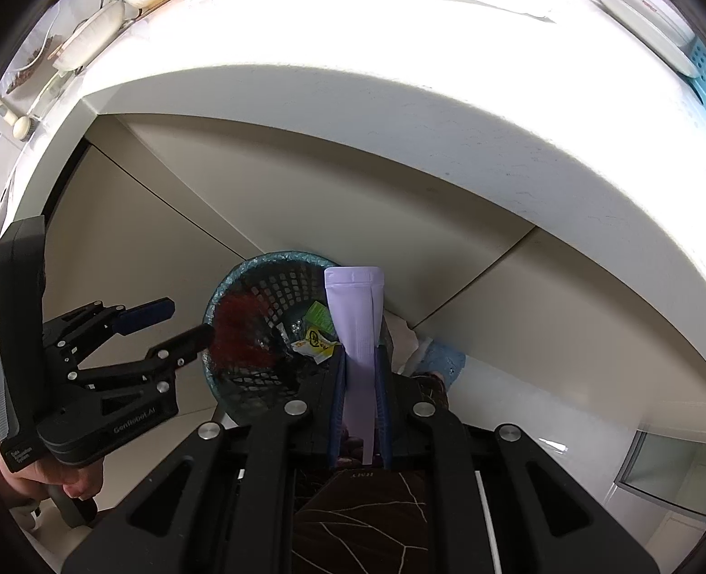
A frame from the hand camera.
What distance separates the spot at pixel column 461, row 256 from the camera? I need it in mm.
189
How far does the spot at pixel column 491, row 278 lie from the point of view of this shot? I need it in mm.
195
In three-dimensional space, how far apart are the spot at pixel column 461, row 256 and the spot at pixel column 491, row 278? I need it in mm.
33
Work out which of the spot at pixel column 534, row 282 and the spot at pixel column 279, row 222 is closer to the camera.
spot at pixel column 534, row 282
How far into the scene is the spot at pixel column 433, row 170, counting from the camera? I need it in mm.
89
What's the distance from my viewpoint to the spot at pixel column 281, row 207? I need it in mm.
277
